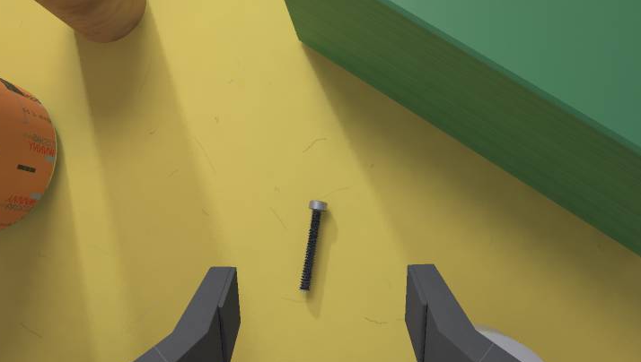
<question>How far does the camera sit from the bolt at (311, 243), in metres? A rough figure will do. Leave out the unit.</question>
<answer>0.20</answer>
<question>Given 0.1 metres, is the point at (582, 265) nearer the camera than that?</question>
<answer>No.</answer>
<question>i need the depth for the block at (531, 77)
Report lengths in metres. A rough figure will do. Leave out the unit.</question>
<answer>0.13</answer>
